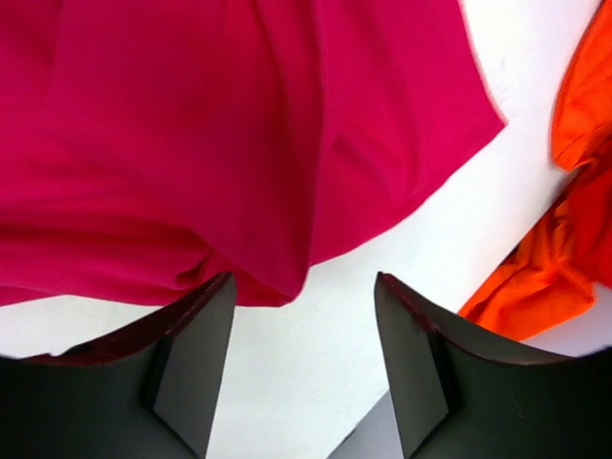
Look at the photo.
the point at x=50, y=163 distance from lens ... 18 cm.
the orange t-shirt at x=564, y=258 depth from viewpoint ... 36 cm.
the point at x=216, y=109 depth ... 18 cm.
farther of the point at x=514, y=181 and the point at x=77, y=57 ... The point at x=514, y=181.
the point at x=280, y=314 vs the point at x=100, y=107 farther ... The point at x=280, y=314.
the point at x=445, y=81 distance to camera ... 25 cm.
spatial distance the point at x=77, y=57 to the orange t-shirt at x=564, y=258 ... 41 cm.
